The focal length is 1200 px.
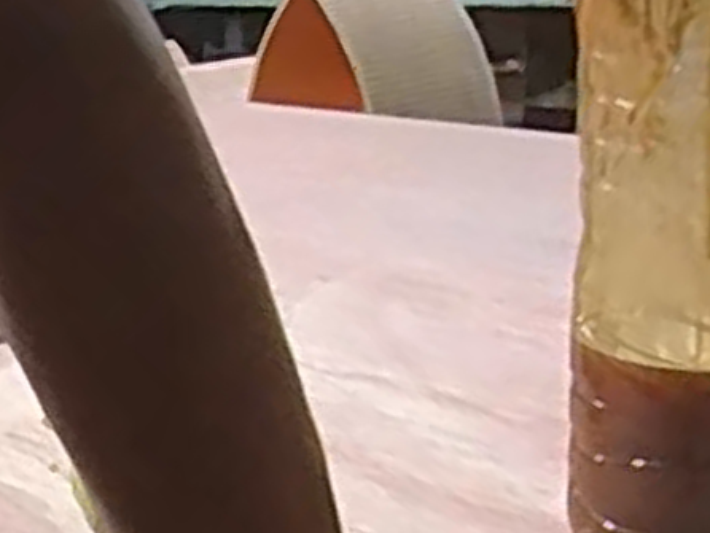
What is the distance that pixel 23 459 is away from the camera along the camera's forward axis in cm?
65.1

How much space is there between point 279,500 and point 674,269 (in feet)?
0.888

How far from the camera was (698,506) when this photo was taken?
1.718ft

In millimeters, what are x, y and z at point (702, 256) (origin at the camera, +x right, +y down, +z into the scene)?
(133, -4, 485)

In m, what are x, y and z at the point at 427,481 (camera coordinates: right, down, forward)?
(0.036, 0.110, 0.633)

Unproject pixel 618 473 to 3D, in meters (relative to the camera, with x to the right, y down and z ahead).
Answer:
(0.110, 0.087, 0.528)

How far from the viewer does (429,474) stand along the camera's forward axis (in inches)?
25.27

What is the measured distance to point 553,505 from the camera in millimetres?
610

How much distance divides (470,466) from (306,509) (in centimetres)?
38.6

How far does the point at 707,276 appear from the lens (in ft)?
1.614

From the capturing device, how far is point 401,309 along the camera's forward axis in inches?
35.77

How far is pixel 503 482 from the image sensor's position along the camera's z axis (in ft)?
2.084

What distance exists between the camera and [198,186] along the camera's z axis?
27.4cm

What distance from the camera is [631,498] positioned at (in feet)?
1.732
